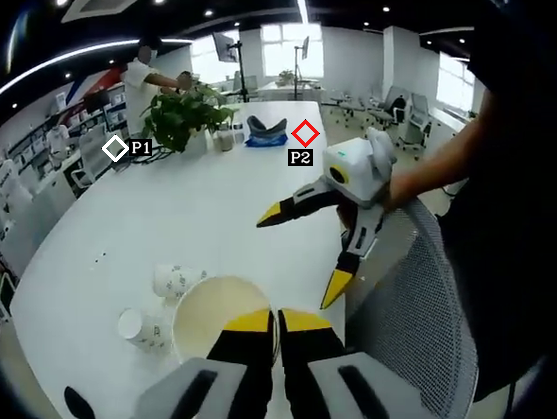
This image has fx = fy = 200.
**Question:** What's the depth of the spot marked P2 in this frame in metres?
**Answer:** 0.93m or so.

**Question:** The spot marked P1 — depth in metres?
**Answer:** About 2.12m.

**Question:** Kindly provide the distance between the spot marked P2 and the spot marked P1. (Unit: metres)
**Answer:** ~2.84m

